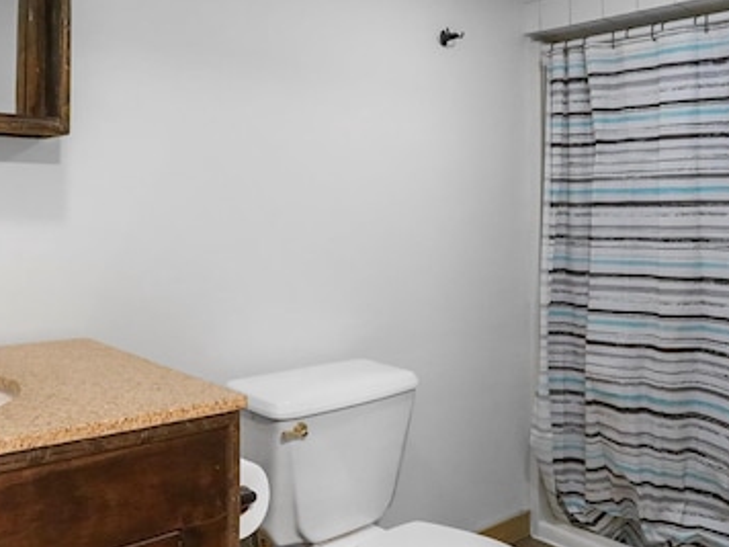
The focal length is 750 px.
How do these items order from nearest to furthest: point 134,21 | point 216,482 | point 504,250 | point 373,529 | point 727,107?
1. point 216,482
2. point 134,21
3. point 373,529
4. point 727,107
5. point 504,250

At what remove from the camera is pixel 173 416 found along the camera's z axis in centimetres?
110

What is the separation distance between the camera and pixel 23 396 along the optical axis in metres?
1.12

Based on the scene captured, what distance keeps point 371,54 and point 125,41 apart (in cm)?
86

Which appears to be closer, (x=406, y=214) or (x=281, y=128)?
(x=281, y=128)

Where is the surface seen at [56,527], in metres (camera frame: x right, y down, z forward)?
(-0.42, 0.35, 1.00)

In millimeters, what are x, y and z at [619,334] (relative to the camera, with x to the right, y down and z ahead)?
(851, 200, 2689)

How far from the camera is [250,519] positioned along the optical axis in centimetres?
155

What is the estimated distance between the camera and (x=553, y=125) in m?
2.85

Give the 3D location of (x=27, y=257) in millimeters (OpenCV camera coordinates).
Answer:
(-737, -35, 1552)

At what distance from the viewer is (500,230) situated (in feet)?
9.34

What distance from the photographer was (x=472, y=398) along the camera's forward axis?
276 cm

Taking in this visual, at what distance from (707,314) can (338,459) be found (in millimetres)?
1330

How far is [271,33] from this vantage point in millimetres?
2002

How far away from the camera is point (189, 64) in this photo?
1816 mm

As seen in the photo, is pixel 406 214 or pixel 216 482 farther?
pixel 406 214

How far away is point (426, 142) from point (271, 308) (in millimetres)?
839

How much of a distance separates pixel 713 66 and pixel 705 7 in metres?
0.22

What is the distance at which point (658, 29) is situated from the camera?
257 centimetres

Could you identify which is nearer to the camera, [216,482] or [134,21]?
[216,482]

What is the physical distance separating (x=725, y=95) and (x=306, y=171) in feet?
4.39

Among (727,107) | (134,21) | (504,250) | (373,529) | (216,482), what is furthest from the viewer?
(504,250)

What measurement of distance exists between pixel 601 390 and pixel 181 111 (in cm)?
176
